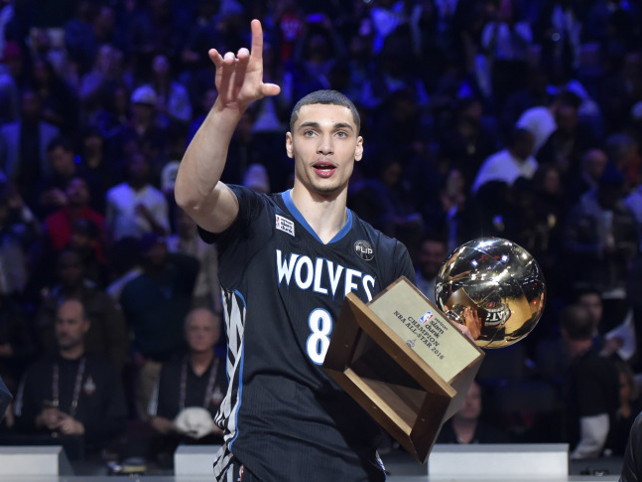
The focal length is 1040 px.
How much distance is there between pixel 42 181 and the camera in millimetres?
8802

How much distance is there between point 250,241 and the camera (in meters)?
3.27

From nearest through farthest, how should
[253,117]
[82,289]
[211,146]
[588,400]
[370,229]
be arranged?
[211,146] < [370,229] < [588,400] < [82,289] < [253,117]

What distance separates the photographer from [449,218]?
314 inches

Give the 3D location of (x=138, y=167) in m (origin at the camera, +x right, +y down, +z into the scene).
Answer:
(-1.47, -0.59, 8.40)

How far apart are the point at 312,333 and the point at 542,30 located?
27.0 feet

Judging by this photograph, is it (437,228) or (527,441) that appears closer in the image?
(527,441)

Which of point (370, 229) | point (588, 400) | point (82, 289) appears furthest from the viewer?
point (82, 289)

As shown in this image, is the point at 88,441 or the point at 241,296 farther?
the point at 88,441

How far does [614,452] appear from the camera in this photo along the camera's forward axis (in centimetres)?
622

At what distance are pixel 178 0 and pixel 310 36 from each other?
1.84m

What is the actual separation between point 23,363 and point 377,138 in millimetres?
3734

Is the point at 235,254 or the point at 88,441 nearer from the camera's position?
the point at 235,254

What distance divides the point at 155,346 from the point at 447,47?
4.90 m

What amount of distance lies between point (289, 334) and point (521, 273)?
86 centimetres

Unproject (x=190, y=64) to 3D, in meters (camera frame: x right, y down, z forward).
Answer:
(-1.33, -1.79, 10.55)

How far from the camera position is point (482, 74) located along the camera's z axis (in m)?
10.4

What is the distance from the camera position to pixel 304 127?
11.0 ft

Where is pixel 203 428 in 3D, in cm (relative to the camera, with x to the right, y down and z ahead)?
(-68, 109, 603)

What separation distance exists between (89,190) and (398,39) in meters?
3.53

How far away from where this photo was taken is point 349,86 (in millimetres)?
10211

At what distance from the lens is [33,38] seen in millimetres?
10747

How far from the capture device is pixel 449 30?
10.7 meters
